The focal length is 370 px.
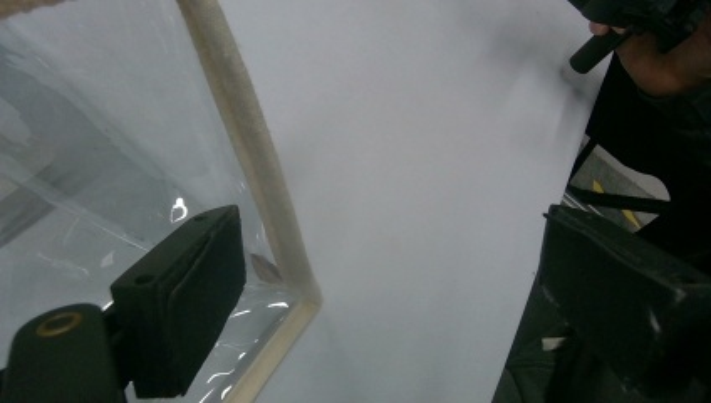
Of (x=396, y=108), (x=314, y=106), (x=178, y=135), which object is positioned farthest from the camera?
(x=396, y=108)

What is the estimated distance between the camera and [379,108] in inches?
10.81

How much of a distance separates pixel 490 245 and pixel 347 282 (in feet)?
0.372

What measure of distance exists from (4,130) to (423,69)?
0.277 m

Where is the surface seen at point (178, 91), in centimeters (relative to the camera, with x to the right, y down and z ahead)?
(-10.7, -6.7, 21.8)

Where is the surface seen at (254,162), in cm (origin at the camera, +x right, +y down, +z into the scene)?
(-2.6, -1.0, 9.1)

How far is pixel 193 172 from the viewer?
0.664 ft

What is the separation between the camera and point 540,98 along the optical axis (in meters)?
0.362

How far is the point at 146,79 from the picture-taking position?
0.214 metres

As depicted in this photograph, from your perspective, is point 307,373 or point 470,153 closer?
point 307,373

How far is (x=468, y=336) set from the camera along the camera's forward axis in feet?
0.732

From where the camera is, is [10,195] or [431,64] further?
[431,64]

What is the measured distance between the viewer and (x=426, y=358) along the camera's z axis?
0.680 feet

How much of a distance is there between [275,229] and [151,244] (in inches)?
4.15

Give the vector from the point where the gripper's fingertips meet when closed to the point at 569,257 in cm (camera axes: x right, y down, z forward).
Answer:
(3.9, 0.5, -3.1)

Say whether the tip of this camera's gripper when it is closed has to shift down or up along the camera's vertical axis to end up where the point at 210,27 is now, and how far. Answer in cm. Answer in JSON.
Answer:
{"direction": "up", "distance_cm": 4.0}

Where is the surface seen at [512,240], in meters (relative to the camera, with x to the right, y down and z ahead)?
(0.116, 0.029, 0.269)

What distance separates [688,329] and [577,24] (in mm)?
524

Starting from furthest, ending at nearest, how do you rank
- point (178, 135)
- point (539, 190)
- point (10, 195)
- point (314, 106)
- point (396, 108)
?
point (539, 190), point (396, 108), point (314, 106), point (178, 135), point (10, 195)

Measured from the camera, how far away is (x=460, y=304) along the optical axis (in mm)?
230

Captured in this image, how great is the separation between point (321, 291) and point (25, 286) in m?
0.131

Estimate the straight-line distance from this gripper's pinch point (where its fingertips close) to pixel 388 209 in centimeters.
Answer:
12.7

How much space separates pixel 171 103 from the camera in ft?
0.701

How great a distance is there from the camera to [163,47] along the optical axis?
226 mm

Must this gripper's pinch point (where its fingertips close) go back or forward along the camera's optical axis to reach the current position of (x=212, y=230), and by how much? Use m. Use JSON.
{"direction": "back", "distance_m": 0.036}

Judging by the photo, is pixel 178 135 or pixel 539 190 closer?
pixel 178 135

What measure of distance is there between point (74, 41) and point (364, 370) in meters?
0.246
